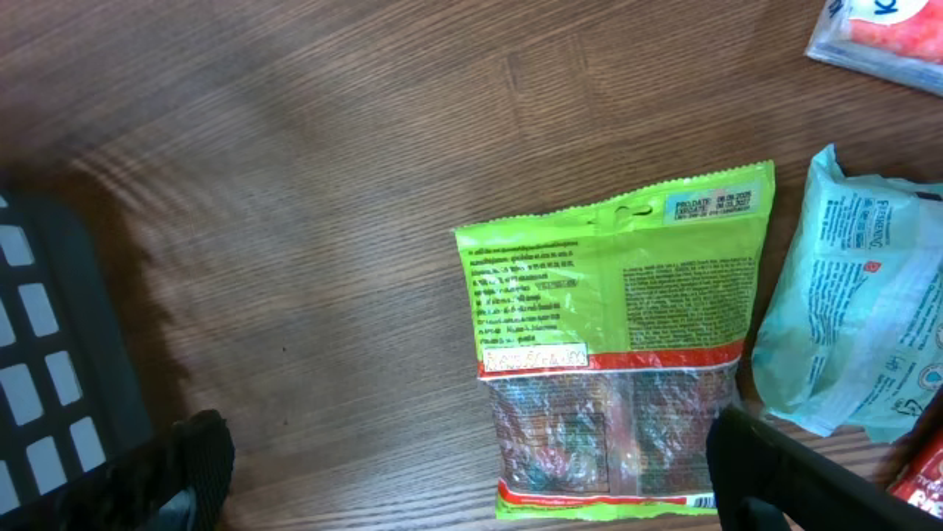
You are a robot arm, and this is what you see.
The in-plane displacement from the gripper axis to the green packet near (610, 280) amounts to 0.063 m to the right and 0.030 m down.
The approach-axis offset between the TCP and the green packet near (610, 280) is 0.123 m.
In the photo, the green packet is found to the right of the gripper.
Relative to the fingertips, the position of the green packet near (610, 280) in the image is higher.
